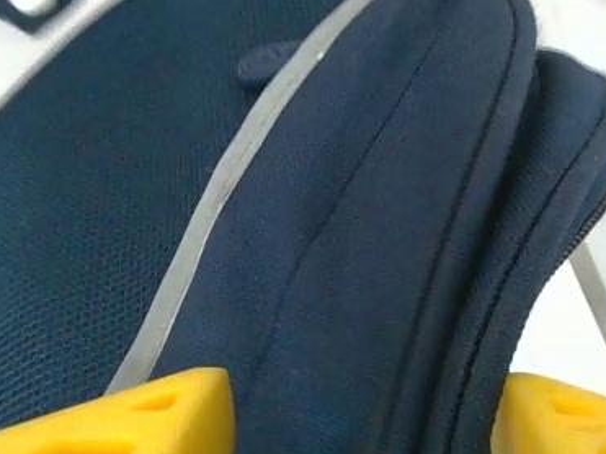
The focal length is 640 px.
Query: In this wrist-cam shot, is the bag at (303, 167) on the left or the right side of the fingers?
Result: Left.
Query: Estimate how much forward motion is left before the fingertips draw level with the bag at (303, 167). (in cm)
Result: 5.4cm.
